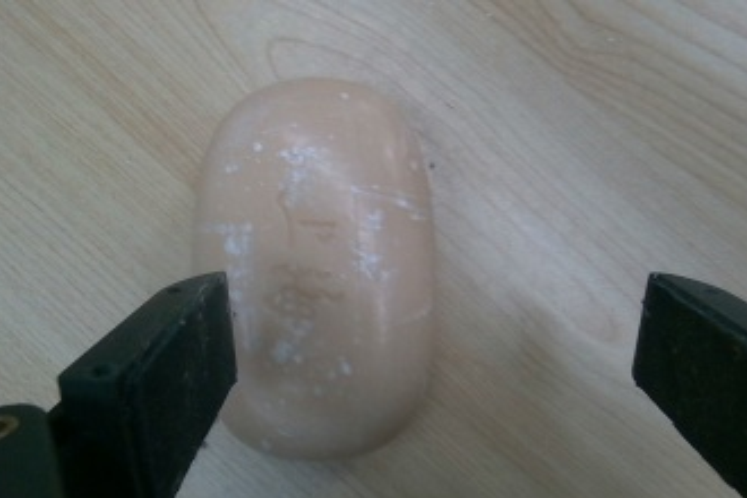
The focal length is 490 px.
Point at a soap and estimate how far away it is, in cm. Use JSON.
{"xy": [313, 229], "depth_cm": 10.7}
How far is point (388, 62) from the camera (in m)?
0.139
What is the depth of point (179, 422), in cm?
7.2
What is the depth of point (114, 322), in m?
0.134
